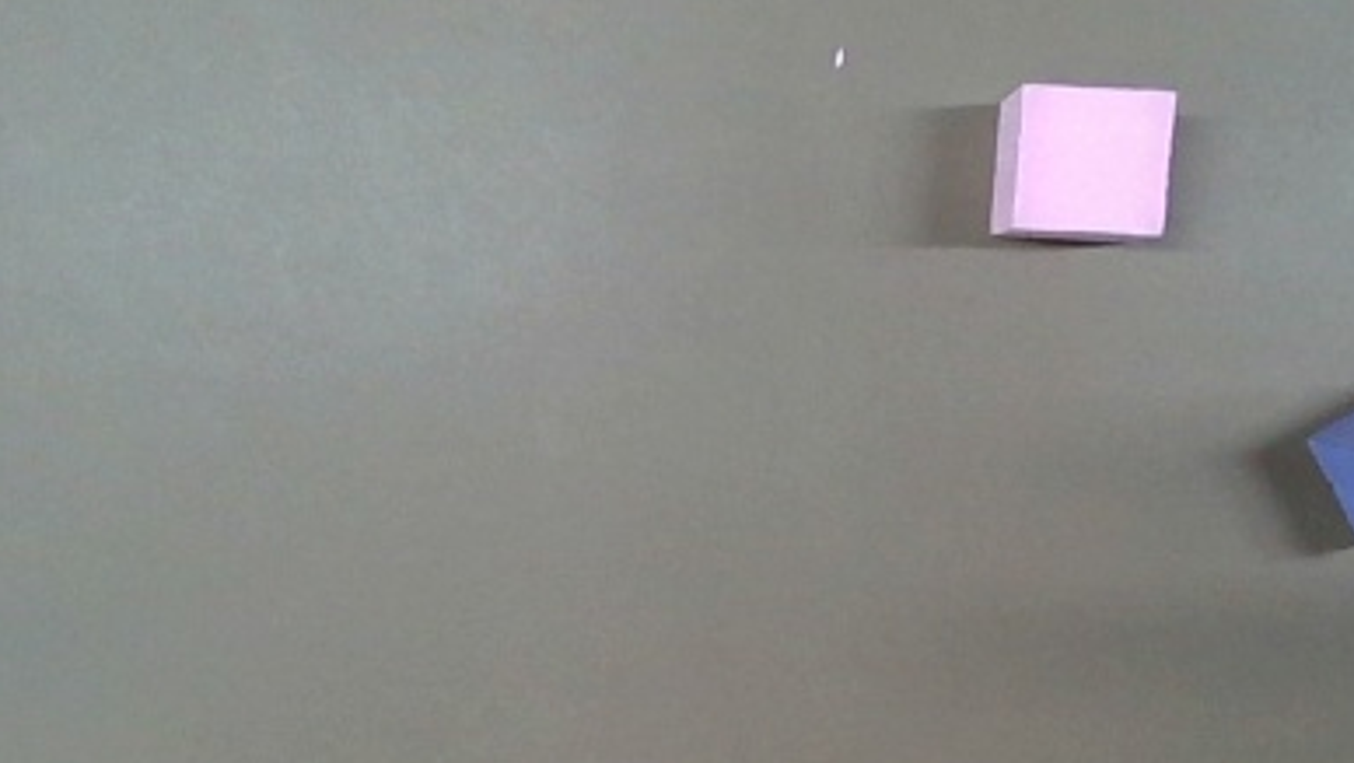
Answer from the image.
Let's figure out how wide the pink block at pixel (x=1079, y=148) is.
Close to 0.068 m.
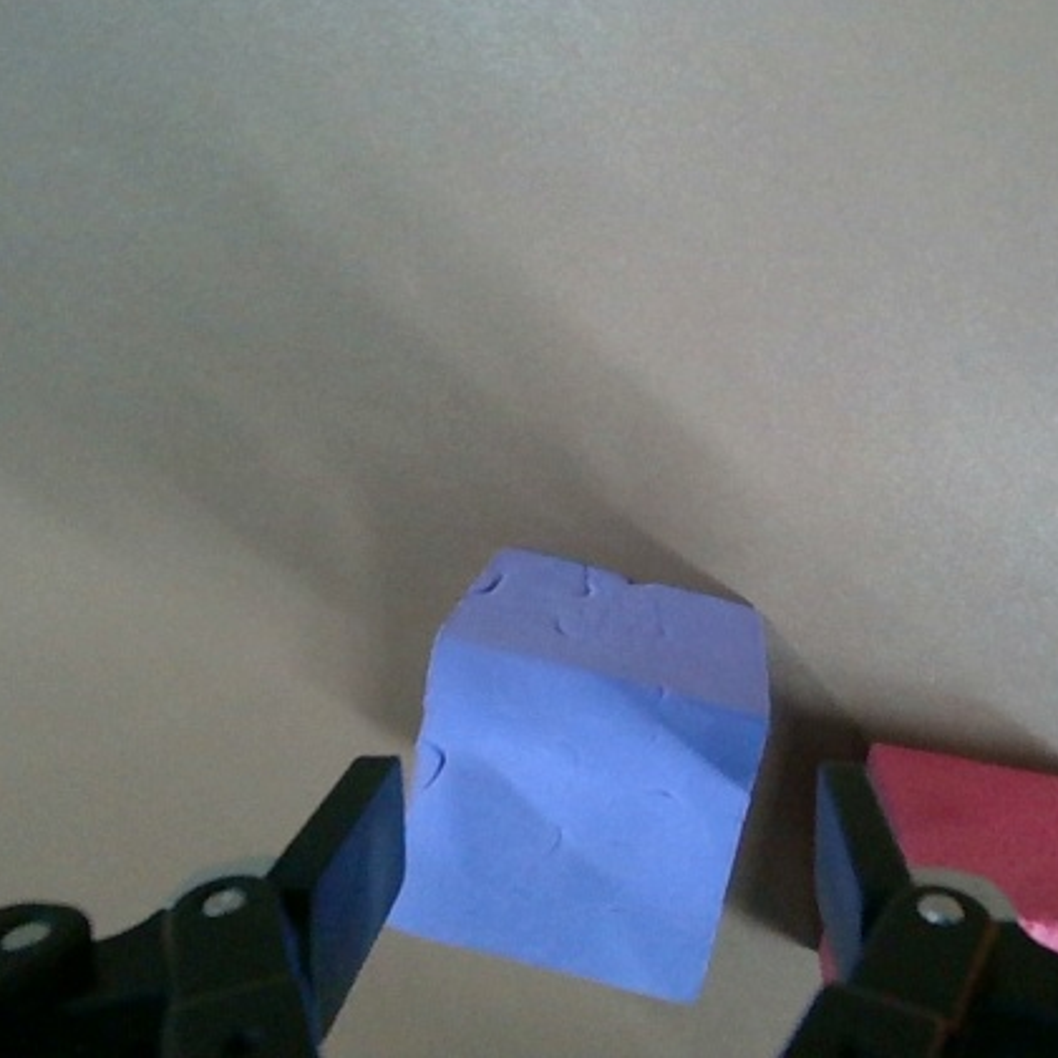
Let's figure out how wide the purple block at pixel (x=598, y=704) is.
Close to 0.057 m.
